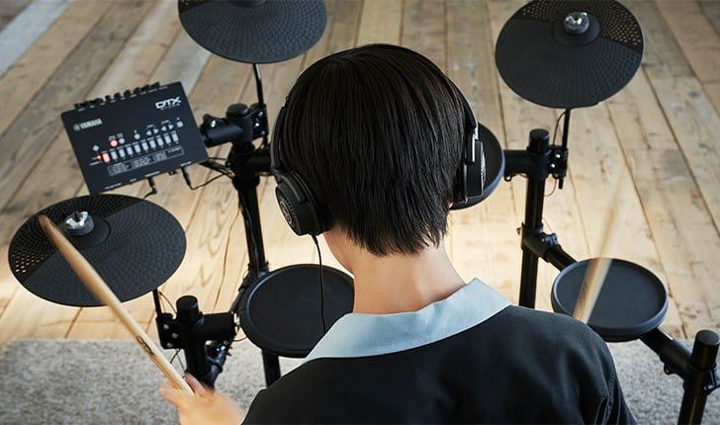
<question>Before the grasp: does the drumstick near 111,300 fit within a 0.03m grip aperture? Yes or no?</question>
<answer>Yes.</answer>
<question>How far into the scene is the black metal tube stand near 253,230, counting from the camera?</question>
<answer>2.52m.</answer>
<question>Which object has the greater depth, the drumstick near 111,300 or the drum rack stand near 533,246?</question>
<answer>The drum rack stand.</answer>
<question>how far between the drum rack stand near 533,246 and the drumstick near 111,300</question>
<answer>1.08m.</answer>
